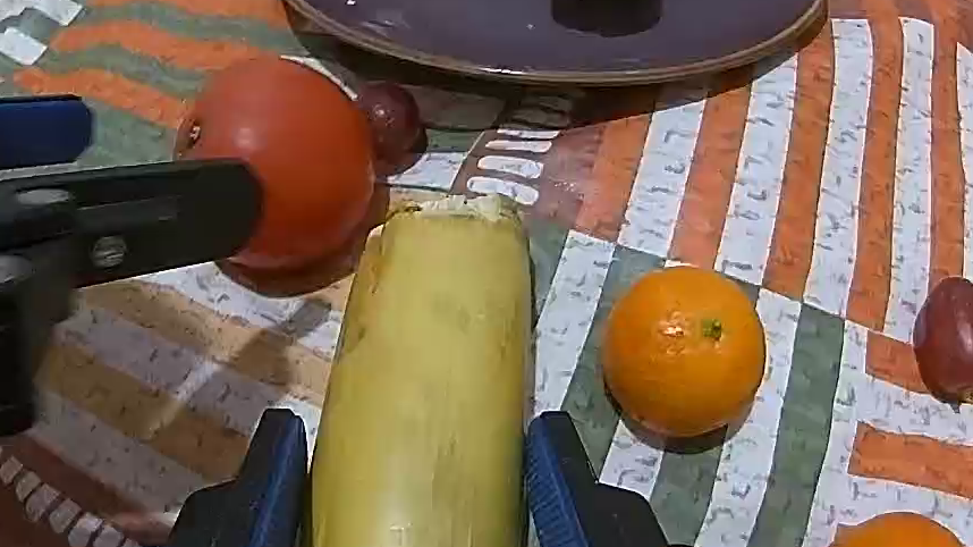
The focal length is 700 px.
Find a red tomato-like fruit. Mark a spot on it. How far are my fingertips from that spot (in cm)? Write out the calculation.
Where the fingertips would meet: pixel (416, 456), depth ≈ 12.9 cm
Red tomato-like fruit: pixel (306, 159), depth ≈ 14.7 cm
Forward = object depth − fingertip depth = 14.7 − 12.9 = 1.8 cm
Right of the fingertips ≈ -2.3 cm
Down from the fingertips ≈ -5.8 cm
Straight-line distance = √(forward² + right² + down²) = √(1.8² + (-2.3)² + (-5.8)²) = 6.5 cm
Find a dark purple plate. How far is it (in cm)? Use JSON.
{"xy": [488, 0], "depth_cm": 20.8}
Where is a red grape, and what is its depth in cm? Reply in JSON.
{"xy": [956, 337], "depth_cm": 12.3}
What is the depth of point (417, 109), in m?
0.180
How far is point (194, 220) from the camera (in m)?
0.119
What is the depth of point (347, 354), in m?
0.120
